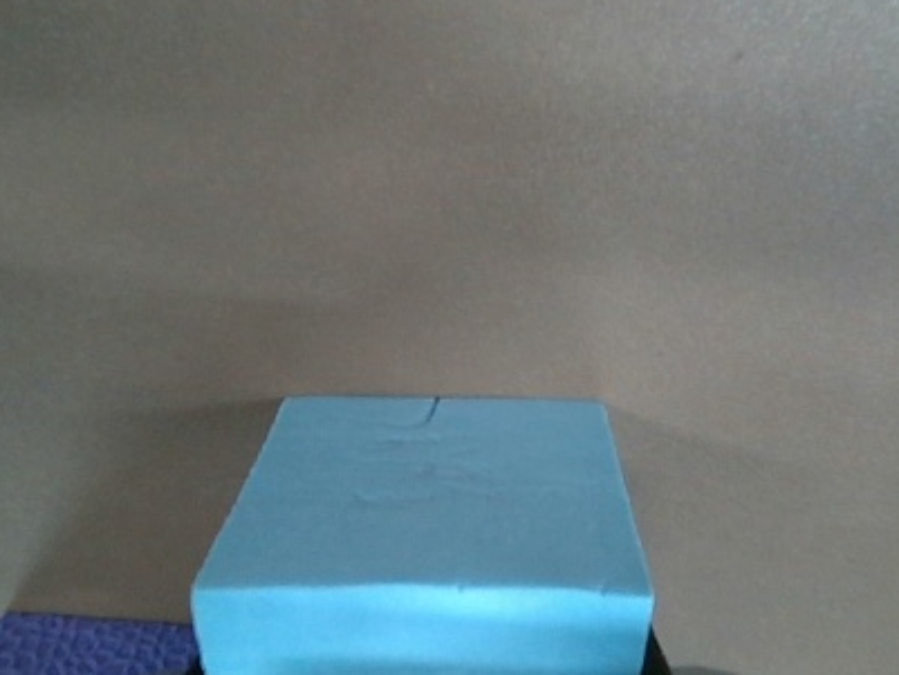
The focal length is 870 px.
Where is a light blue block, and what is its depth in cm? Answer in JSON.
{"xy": [424, 588], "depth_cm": 11.6}
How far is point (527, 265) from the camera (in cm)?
15.6
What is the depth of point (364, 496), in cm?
13.6
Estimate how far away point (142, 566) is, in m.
0.175
